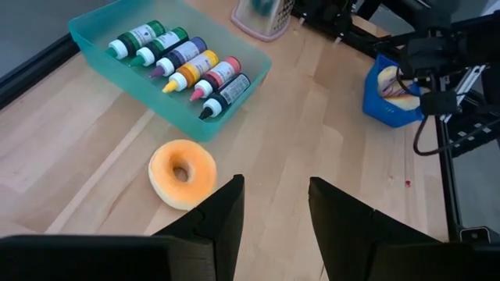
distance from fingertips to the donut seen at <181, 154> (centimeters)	25.0
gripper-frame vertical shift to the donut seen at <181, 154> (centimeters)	7.4 down
